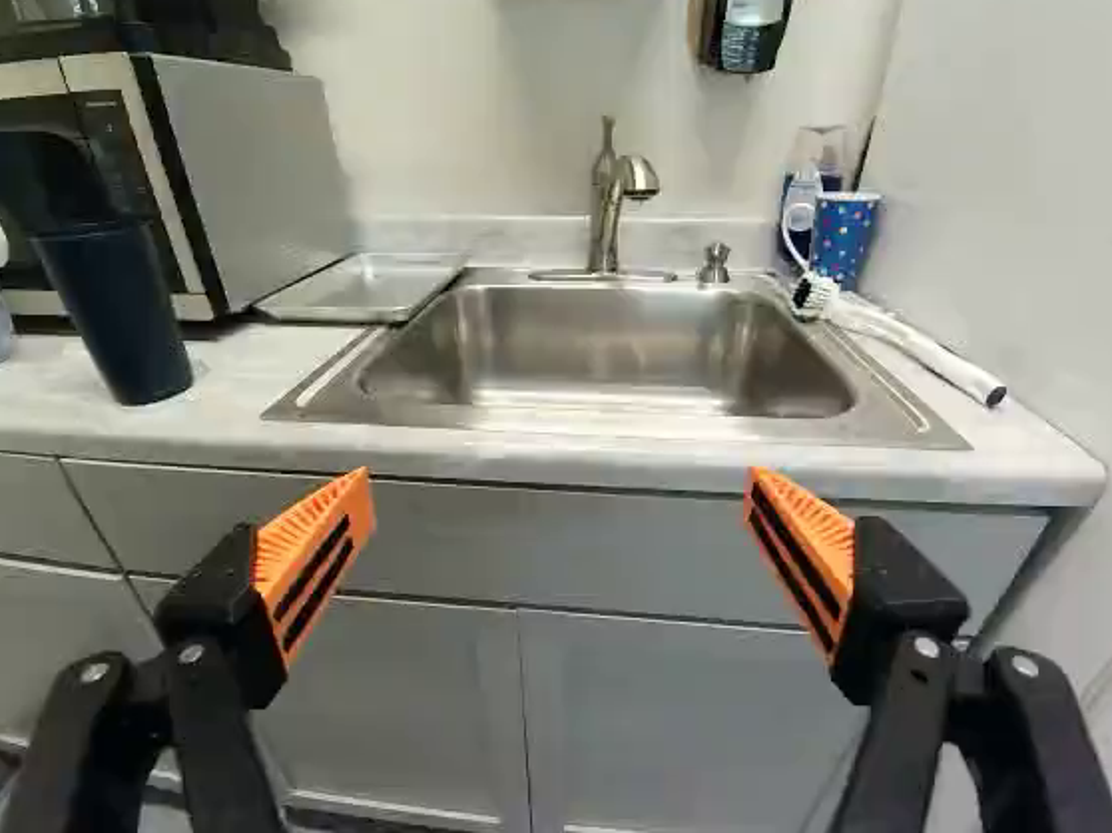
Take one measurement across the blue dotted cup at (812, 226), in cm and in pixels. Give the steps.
Real size ≈ 14.5 cm
Opposite edges: (782, 217), (870, 243)
Size in the image = √((870 − 782)² + (243 − 217)²) = 92 px
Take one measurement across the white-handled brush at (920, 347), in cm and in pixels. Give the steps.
Real size ≈ 26.8 cm
Opposite edges: (796, 290), (1008, 388)
Size in the image = √((1008 − 796)² + (388 − 290)²) = 234 px
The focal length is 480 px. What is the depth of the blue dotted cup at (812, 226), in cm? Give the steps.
Distance from the camera = focal length × real size ÷ size in the image = 480 × 14.5 ÷ 92 = 75.7 cm
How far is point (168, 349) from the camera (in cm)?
46.6
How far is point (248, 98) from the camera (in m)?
0.617
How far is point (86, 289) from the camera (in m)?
0.413
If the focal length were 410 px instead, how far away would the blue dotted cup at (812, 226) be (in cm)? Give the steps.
Distance from the camera = focal length × real size ÷ size in the image = 410 × 14.5 ÷ 92 = 64.6 cm
